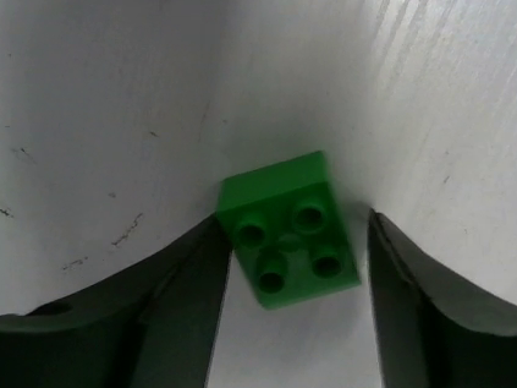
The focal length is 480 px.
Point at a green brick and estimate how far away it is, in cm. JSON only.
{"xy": [278, 211], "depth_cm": 13.0}
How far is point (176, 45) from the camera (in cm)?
12.6
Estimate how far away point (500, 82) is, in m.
0.136
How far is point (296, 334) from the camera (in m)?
0.174
